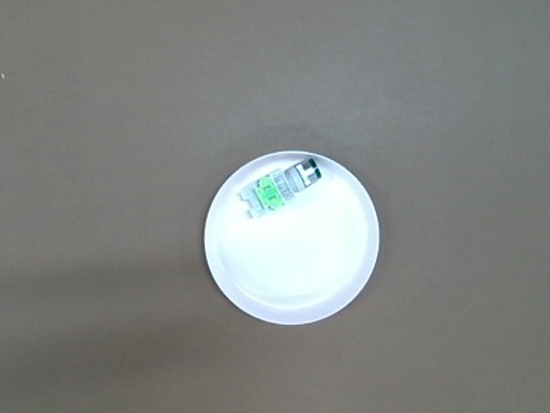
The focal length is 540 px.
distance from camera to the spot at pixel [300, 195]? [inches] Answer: Around 23.2 inches
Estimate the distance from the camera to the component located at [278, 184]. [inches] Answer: Around 22.0 inches
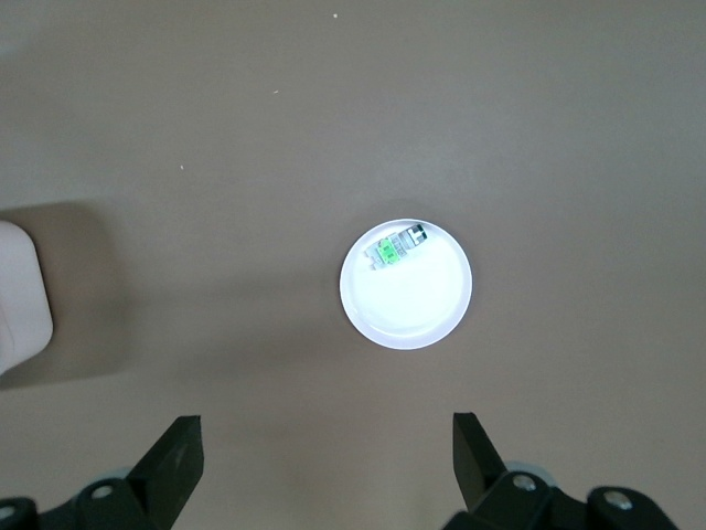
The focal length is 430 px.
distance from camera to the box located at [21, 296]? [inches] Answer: Around 21.7 inches
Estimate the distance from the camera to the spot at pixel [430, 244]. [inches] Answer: Around 23.8 inches
